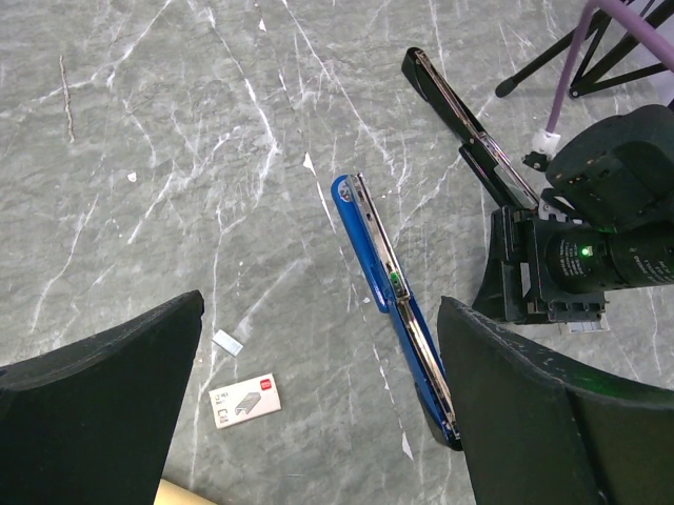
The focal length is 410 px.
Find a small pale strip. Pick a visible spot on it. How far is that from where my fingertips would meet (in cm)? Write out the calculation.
Where the fingertips would meet: pixel (319, 304), depth ≈ 14.9 cm
Small pale strip: pixel (226, 342), depth ≈ 36.7 cm
Forward = object depth - fingertip depth = 36.7 - 14.9 = 21.8 cm
Right of the fingertips ≈ -9.1 cm
Down from the fingertips ≈ 6.0 cm
Distance = √(forward² + right² + down²) = √(21.8² + (-9.1)² + 6.0²) = 24.4 cm
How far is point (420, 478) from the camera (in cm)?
36.8
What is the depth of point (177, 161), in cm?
41.4
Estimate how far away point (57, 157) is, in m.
0.386
